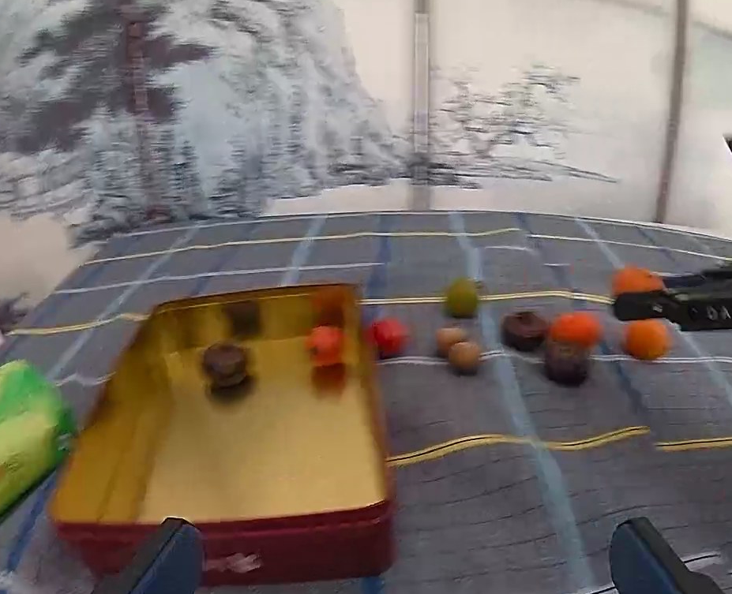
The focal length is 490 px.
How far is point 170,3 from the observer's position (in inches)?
27.17

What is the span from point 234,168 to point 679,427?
0.79 meters

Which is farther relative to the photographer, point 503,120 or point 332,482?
point 503,120

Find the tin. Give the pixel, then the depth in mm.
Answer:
(268, 446), 301 mm

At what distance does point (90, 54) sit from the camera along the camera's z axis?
704mm

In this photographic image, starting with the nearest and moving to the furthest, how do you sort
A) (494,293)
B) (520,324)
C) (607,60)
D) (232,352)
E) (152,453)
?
(152,453) < (232,352) < (520,324) < (494,293) < (607,60)

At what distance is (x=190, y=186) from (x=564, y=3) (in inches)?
29.84

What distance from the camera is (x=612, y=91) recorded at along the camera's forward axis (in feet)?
2.57

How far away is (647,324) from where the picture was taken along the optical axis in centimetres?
36.6

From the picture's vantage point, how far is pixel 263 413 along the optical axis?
1.085 ft

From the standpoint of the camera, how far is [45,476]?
266mm

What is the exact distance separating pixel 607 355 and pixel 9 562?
46.6 centimetres

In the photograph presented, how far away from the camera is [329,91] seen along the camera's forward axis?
2.635 feet

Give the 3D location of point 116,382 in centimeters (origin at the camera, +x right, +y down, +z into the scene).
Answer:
(-17.1, 5.1, 29.6)

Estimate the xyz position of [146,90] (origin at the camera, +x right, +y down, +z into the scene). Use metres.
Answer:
(-0.393, -0.384, 0.756)

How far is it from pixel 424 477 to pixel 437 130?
28.16 inches

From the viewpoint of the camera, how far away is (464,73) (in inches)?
31.47

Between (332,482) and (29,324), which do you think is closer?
(332,482)
